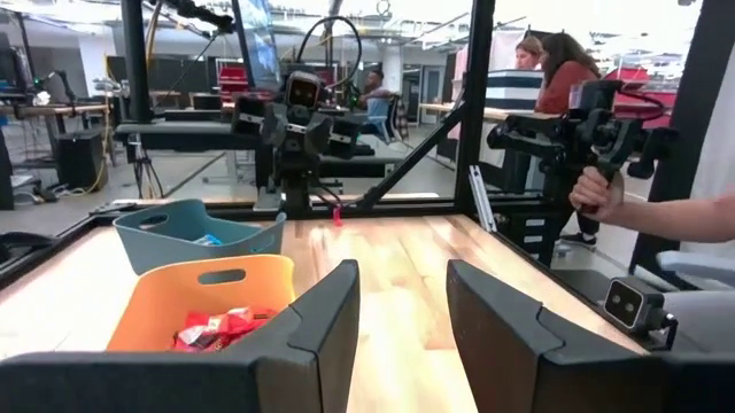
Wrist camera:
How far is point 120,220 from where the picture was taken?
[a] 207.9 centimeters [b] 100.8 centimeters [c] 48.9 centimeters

[c] 48.9 centimeters

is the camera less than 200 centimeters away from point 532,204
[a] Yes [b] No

[a] Yes

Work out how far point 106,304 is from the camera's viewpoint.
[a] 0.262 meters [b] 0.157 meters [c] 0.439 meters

[c] 0.439 meters

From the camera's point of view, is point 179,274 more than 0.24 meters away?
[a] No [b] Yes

[b] Yes

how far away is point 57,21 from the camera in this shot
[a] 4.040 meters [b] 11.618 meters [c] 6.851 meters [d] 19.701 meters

[a] 4.040 meters

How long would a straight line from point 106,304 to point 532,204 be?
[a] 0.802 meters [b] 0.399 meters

[a] 0.802 meters

